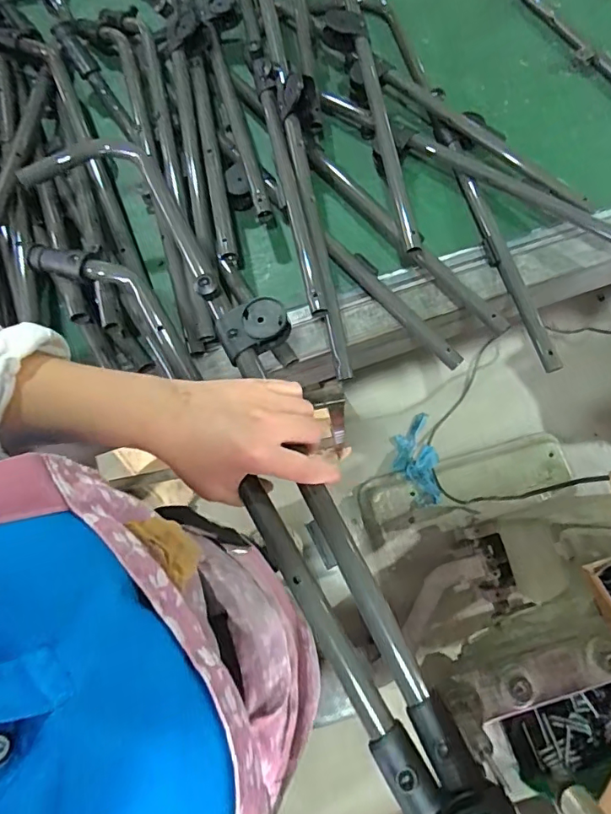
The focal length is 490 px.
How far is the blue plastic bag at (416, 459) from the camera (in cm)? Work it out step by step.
Edge pixels: (415, 416), (440, 503)
Physical span ≈ 23.9 cm
Apparent span = sqrt((440 - 415)^2 + (503 - 416)^2) = 91 px
Depth = focal length * physical span / apparent span = 490 * 23.9 / 91 = 128.7 cm
